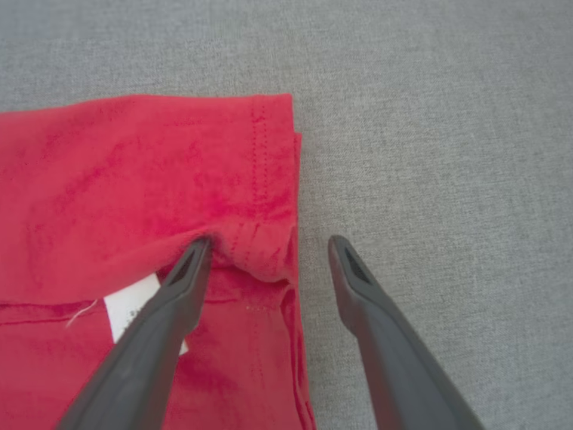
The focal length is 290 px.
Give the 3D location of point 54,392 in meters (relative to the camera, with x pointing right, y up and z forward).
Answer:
(-0.102, -0.077, 0.116)

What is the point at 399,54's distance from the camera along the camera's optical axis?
163mm

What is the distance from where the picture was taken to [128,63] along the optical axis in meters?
0.158

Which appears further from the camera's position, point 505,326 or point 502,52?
point 502,52

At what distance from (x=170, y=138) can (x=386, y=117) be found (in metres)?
0.106

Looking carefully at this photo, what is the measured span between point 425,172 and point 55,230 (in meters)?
0.177

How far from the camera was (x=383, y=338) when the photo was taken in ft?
0.226

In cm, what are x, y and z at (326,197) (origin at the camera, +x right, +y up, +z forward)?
(1.9, 0.8, 14.2)

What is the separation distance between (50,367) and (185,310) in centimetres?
9.2

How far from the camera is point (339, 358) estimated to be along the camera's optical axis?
12.9 centimetres

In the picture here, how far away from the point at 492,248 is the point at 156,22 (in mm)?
212

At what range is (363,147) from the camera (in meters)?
0.148

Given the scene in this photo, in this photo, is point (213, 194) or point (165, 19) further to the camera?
point (165, 19)

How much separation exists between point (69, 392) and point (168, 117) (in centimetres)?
13.1

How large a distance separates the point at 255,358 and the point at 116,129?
0.410ft

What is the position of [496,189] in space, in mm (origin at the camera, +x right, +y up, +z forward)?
(103, 13, 145)

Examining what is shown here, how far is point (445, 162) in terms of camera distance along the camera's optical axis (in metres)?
0.147

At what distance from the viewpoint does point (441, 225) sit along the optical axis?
140mm

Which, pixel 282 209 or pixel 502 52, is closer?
pixel 282 209

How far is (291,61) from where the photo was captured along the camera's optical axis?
159 mm

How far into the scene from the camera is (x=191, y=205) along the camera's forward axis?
0.133m
